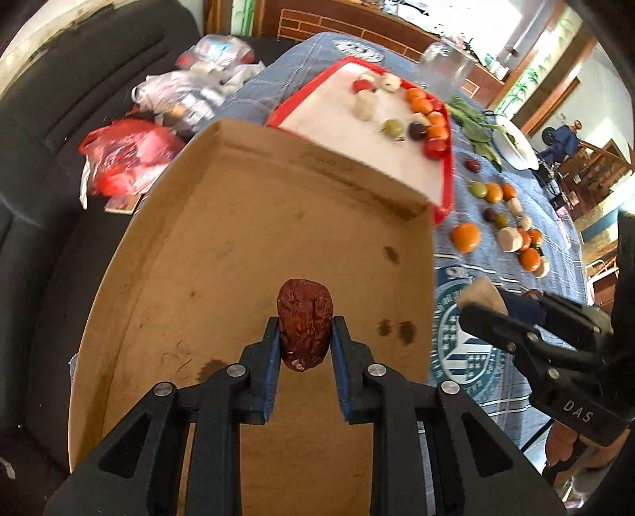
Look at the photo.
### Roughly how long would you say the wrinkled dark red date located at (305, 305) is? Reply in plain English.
The longest side of the wrinkled dark red date located at (305, 305) is approximately 42 millimeters.

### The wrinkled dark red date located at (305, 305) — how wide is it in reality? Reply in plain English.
Measured across, the wrinkled dark red date located at (305, 305) comes to 24 millimeters.

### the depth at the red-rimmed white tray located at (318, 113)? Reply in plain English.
Seen from the camera, the red-rimmed white tray located at (318, 113) lies at a depth of 262 millimeters.

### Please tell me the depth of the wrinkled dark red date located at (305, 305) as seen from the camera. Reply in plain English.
The wrinkled dark red date located at (305, 305) lies at roughly 108 millimeters from the camera.

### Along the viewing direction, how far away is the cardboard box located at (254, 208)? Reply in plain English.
Along the camera's viewing axis, the cardboard box located at (254, 208) is 188 millimeters out.

